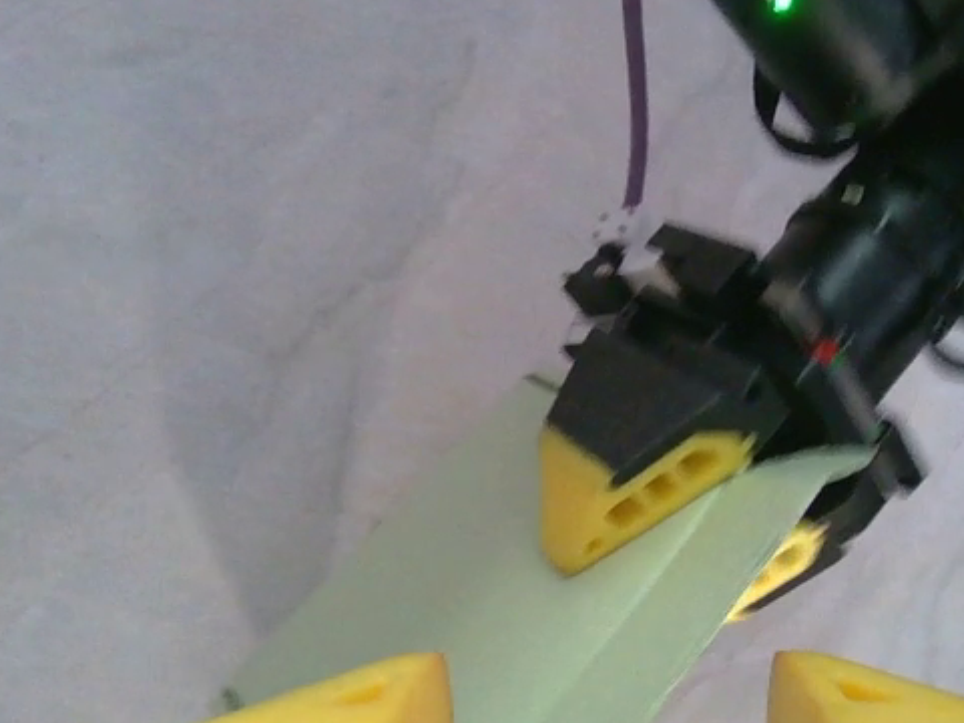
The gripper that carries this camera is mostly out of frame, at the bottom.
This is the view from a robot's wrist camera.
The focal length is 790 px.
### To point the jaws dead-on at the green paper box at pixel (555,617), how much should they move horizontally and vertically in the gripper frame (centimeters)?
Left: 1.3 cm / down: 7.3 cm

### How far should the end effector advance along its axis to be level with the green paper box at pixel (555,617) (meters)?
0.096 m

